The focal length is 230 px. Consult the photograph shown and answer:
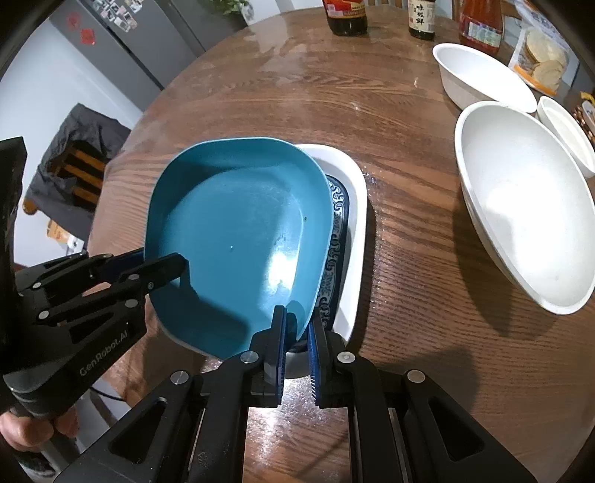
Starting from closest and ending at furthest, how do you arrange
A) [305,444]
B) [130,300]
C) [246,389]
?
[246,389]
[130,300]
[305,444]

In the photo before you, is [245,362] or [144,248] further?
[144,248]

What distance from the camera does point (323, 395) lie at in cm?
6.5

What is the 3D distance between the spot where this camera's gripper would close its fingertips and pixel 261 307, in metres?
0.025

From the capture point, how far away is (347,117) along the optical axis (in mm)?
179

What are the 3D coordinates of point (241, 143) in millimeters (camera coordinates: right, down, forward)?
(-34, -70, 129)

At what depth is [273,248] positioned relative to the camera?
14.2 cm

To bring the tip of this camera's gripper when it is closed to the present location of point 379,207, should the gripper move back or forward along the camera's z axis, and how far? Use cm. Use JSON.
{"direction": "forward", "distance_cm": 2.1}

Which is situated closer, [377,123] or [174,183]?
[174,183]

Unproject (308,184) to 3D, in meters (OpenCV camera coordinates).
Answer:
(0.007, -0.041, 0.129)

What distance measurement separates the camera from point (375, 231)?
0.147 m

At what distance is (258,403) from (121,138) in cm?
101.9

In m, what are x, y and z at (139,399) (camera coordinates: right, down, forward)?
(-0.161, 0.149, 0.159)

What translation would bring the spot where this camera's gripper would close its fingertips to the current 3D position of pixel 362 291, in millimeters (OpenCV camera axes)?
(41, -13, 10)

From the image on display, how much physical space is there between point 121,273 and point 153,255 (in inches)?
1.66

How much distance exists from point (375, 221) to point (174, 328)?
0.157 metres

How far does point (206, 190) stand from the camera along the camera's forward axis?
0.500ft

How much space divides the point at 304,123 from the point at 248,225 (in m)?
0.117

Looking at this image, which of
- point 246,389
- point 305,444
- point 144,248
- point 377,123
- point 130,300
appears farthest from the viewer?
point 377,123

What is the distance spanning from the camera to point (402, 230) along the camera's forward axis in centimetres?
14.2

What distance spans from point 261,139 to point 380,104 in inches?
5.35

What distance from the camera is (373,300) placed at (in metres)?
0.136

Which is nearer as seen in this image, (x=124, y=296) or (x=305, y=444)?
(x=124, y=296)

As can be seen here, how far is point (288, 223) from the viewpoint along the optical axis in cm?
14.1

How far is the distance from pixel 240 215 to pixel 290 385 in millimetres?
119

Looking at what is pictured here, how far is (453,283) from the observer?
4.86 inches

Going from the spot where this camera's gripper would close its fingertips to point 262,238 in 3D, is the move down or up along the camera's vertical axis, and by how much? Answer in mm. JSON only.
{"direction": "up", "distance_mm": 46}
